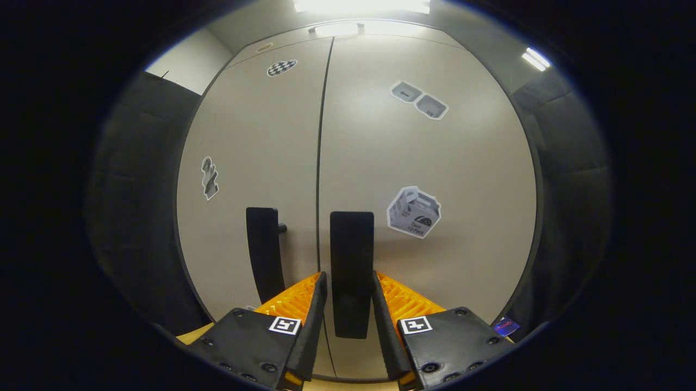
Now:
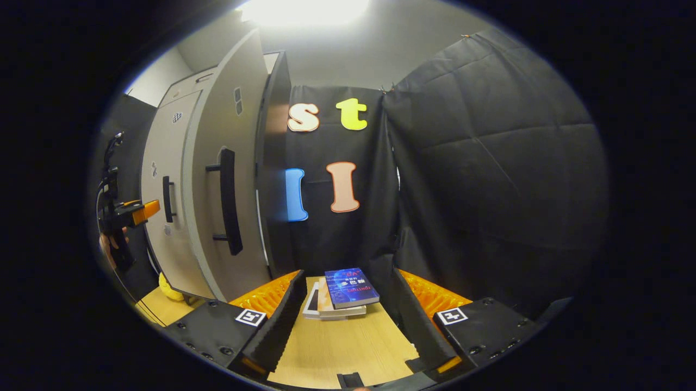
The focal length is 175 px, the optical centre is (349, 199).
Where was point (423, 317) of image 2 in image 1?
on the gripper
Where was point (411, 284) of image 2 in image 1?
on the gripper
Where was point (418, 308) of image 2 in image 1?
on the gripper
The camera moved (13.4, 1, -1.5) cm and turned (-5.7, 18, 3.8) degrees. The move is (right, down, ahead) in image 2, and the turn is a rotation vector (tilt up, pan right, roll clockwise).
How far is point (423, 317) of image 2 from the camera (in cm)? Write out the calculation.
In image 1: it moves with the camera, so can't triangulate
Estimated depth ≈ 6.3 cm
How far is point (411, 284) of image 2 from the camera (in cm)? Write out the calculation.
In image 1: it moves with the camera, so can't triangulate
Estimated depth ≈ 10.8 cm
